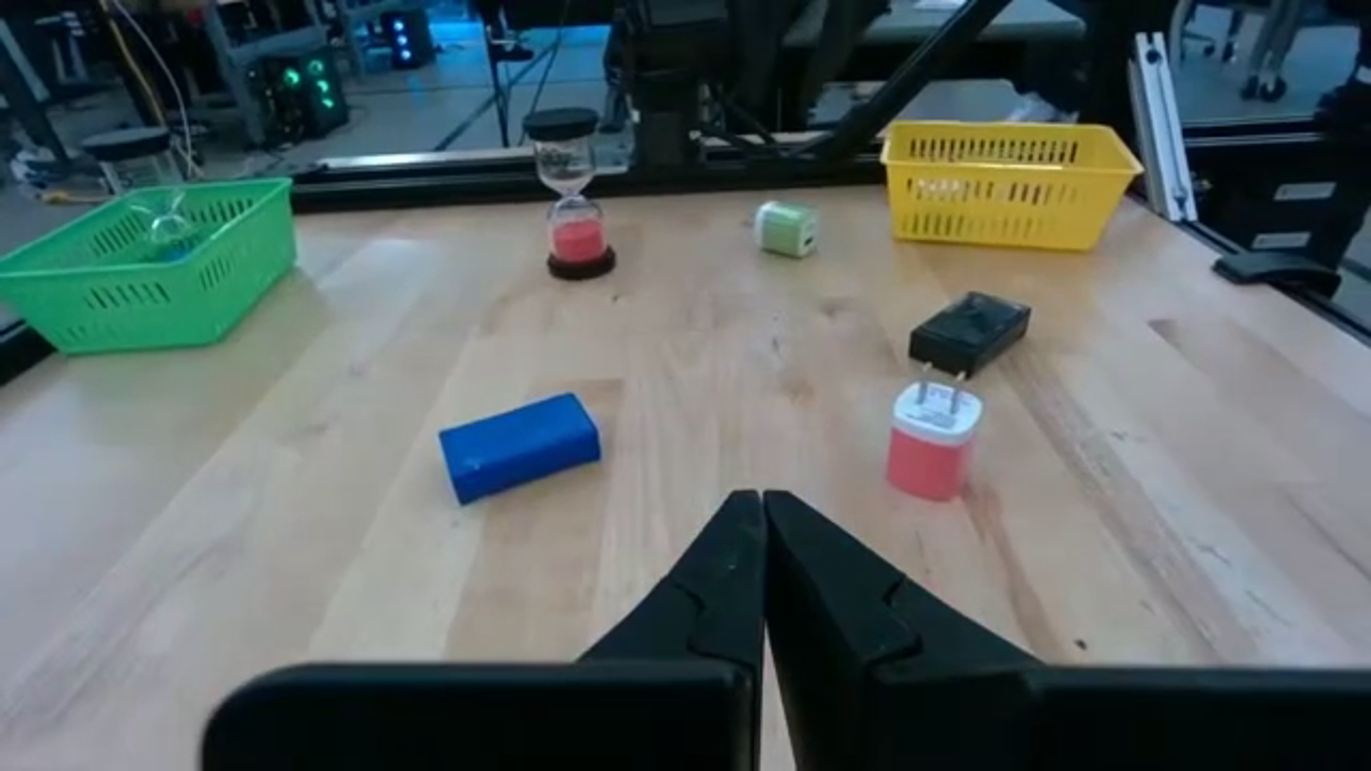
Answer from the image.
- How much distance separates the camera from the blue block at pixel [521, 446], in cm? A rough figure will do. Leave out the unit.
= 29
